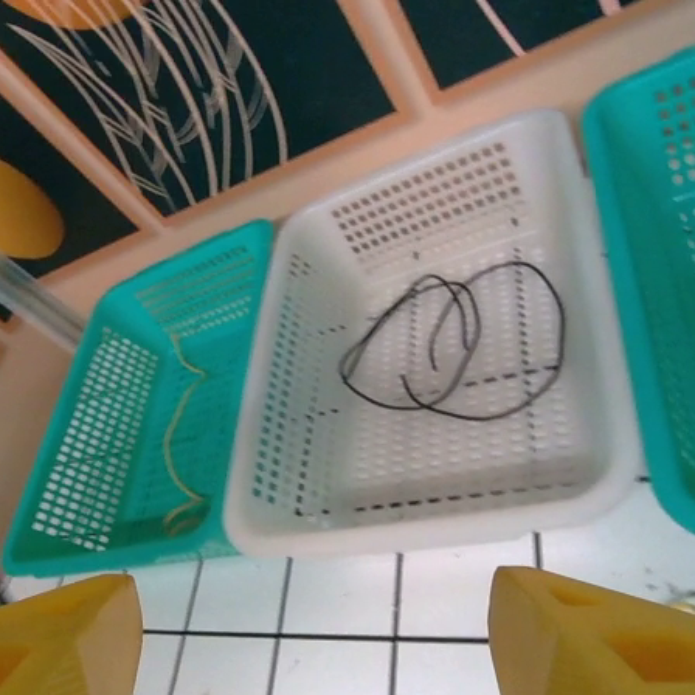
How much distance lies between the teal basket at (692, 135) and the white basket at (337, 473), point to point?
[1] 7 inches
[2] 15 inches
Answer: [2] 15 inches
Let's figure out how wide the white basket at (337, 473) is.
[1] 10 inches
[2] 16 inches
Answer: [1] 10 inches
